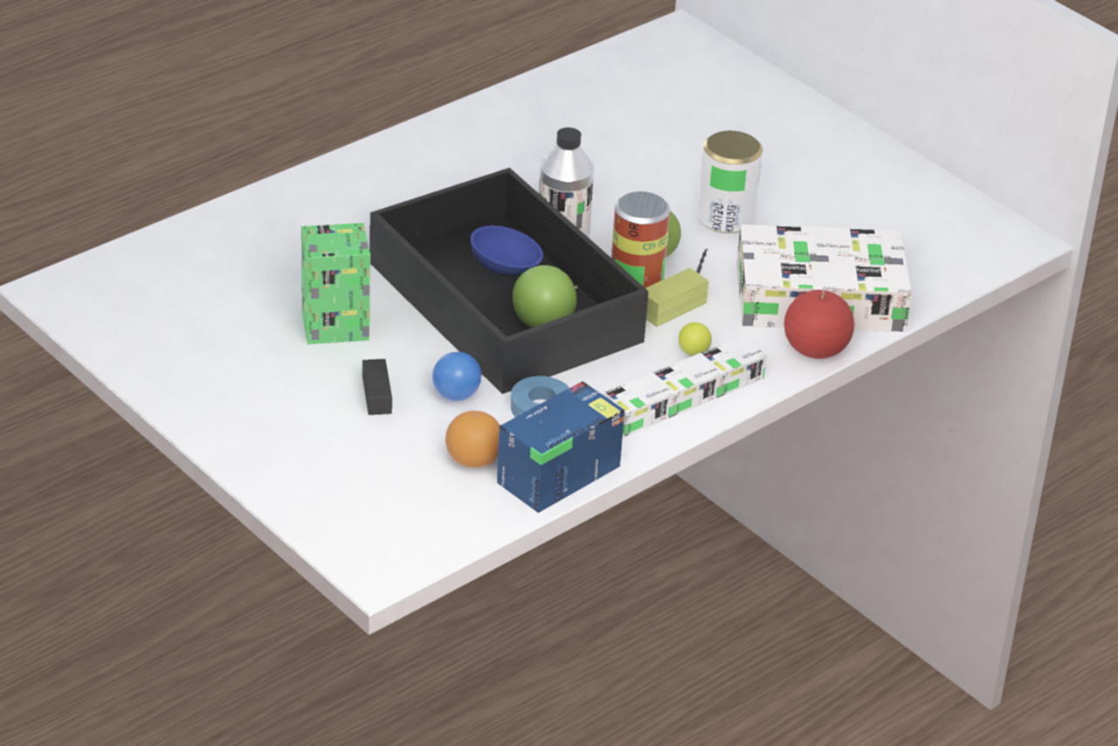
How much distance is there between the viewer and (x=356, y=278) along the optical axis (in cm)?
328.5

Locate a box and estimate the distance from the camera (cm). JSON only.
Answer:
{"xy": [826, 266], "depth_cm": 340.4}

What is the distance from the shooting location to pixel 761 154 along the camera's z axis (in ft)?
11.508

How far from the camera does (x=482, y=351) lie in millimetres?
3283

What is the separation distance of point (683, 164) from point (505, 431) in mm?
705

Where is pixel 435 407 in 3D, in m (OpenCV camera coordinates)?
(-0.141, 0.039, 3.249)

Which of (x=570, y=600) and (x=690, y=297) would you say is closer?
(x=690, y=297)

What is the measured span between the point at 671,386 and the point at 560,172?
1.143 ft

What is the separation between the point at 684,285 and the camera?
3405mm

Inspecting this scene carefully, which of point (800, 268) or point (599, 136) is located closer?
point (800, 268)

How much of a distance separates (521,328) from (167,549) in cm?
106.4

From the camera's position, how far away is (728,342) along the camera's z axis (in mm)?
3313

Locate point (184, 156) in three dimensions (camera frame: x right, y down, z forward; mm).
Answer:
(-667, -385, 5072)

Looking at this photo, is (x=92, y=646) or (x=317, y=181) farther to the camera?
(x=92, y=646)

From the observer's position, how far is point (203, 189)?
4991 mm

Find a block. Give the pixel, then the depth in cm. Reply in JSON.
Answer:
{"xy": [676, 296], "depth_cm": 338.7}

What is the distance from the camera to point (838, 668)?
4.098 meters

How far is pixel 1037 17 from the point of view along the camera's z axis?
3467 mm

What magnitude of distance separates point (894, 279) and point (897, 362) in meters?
0.539
